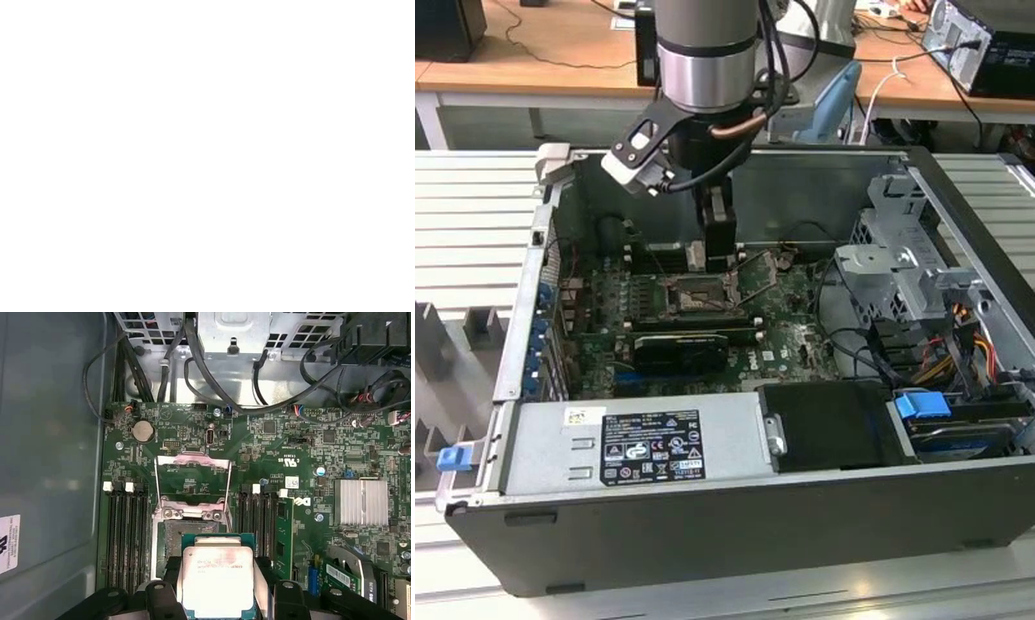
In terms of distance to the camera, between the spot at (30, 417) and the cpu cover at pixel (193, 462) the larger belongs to the cpu cover at pixel (193, 462).
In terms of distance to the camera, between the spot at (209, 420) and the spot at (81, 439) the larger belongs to the spot at (209, 420).
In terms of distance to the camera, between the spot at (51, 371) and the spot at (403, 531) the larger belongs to the spot at (403, 531).
